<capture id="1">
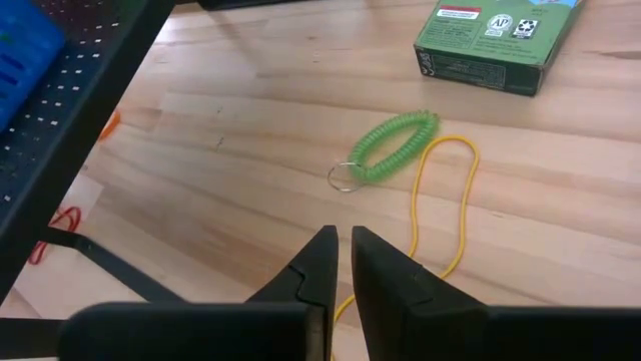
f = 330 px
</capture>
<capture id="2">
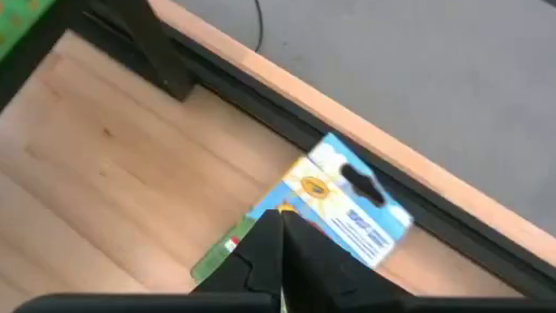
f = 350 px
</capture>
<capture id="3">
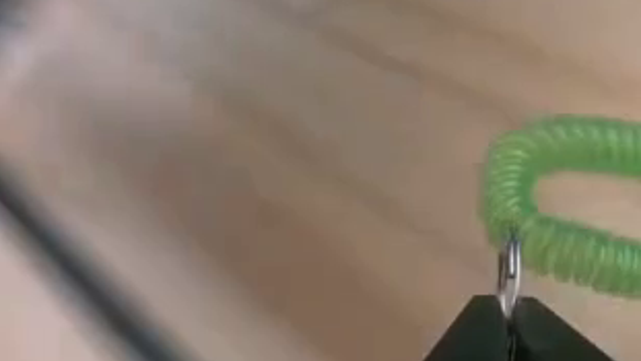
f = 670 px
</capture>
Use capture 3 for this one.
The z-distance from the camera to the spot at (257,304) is 8.7 in.
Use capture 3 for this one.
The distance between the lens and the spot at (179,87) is 10.8 in.
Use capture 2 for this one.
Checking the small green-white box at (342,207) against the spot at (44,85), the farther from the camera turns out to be the spot at (44,85).
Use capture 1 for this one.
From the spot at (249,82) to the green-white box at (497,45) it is 8.2 in.
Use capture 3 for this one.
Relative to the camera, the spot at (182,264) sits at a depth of 9.6 in.
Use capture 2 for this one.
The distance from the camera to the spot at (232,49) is 9.6 in.
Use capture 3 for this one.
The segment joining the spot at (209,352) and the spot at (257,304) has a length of 0.9 in.
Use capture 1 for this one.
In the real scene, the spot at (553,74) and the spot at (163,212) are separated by 12.0 in, point to point.
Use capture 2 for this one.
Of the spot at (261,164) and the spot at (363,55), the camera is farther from the spot at (363,55).
